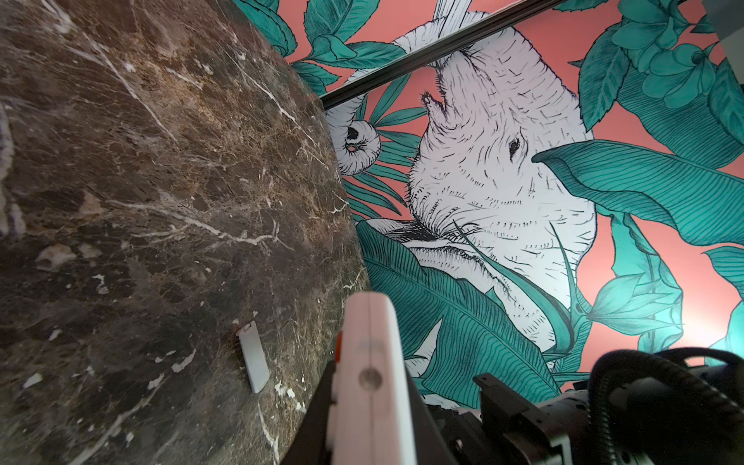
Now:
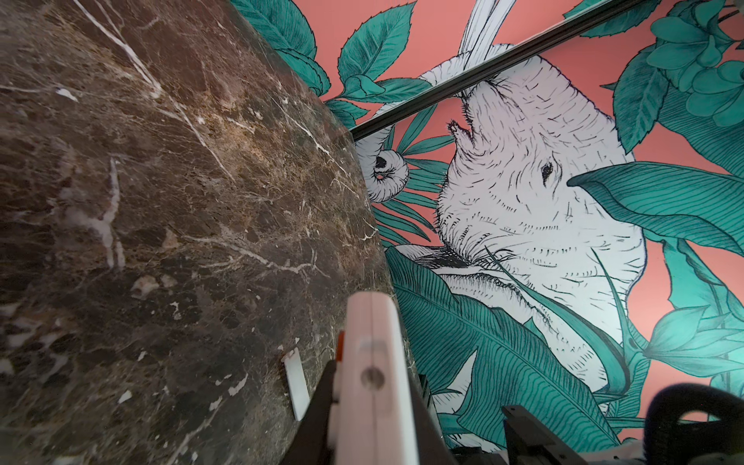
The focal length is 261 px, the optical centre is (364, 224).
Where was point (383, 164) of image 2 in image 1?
[354, 135]
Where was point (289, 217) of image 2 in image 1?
[246, 186]
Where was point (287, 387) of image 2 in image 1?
[243, 361]
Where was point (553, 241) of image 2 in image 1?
[516, 216]
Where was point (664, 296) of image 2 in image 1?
[608, 265]
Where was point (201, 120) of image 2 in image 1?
[130, 67]
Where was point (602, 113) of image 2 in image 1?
[568, 90]
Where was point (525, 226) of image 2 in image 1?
[491, 200]
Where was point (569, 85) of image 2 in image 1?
[539, 60]
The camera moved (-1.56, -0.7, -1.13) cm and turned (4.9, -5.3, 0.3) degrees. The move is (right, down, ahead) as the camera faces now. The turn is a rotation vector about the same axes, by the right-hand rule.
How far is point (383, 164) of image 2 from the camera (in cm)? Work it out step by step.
Match in image 1: (354, 135)
Lens distortion: small
Corrected for the turn = (354, 135) rotated by (-4.9, 5.3, -0.3) degrees = (378, 159)
Parallax in x = 378 - 383 = -5 px, too small to triangulate
Depth by eye ≈ 85.2 cm
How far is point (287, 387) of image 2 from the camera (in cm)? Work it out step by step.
Match in image 1: (243, 361)
Lens distortion: small, but non-square pixels can throw off triangulation
Depth by eye ≈ 26.0 cm
